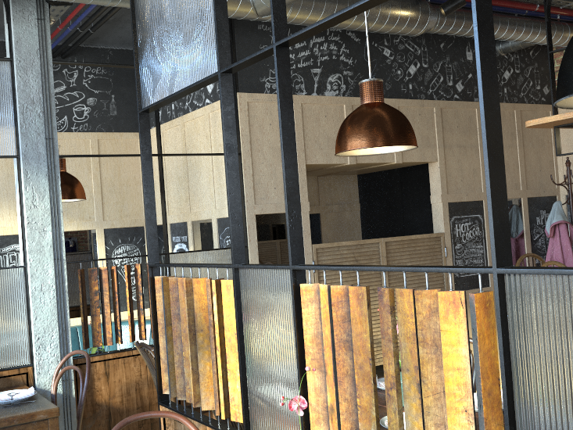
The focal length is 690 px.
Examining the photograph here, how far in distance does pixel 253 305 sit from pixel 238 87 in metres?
2.95

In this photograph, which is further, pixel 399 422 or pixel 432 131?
pixel 432 131

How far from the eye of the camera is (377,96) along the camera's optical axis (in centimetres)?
311

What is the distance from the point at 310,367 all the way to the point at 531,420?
73 cm

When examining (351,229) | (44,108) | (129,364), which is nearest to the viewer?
(44,108)

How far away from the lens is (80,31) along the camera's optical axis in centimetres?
527

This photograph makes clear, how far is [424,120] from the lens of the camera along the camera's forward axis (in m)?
5.95

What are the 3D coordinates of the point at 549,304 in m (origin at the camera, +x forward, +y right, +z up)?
(1.38, 0.50, -0.17)

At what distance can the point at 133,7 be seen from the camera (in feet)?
9.68

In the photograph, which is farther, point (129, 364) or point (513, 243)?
point (513, 243)

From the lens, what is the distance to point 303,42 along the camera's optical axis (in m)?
5.30

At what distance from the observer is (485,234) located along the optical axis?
6.30 m

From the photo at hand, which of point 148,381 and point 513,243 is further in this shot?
point 513,243

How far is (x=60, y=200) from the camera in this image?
4117mm

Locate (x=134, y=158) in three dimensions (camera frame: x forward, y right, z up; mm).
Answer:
(6322, -1414, 529)

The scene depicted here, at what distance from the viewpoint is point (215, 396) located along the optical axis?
251 centimetres

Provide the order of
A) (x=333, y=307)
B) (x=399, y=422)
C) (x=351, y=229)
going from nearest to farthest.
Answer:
1. (x=399, y=422)
2. (x=333, y=307)
3. (x=351, y=229)

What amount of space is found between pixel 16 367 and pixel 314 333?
262cm

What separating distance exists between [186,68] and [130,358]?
7.86ft

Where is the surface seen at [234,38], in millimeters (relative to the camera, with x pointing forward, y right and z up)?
(4966, -383, 1272)

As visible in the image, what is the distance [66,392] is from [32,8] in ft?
7.71

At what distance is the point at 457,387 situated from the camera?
5.18 ft

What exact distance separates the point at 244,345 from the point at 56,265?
84.8 inches
